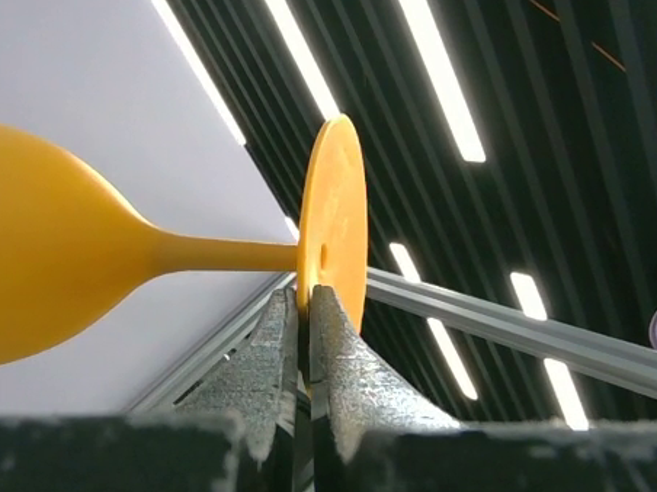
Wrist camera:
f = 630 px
(1) What is the Euclidean distance between point (378, 37) and point (294, 177), in metres? Reply in plain English.
Solution: Around 1.28 m, point to point.
(2) distance from camera to point (460, 227), in metres? Reply in plain English.
Solution: Approximately 2.76 m.
(3) What's farther from the viewpoint: point (294, 177) or point (73, 16)? Reply in plain English.
Solution: Point (294, 177), it's more distant.
(4) Could you work out the distance between point (460, 227) and point (259, 55), in metres? Reply in plain English.
Solution: Somewhere around 1.26 m.
(5) Point (519, 452) is how far from the camera, in metres? Reply in plain English.
Solution: The camera is 0.03 m from point (519, 452).
(6) From where the camera sits, does point (494, 211) lie nearer than point (259, 55)?
Solution: yep
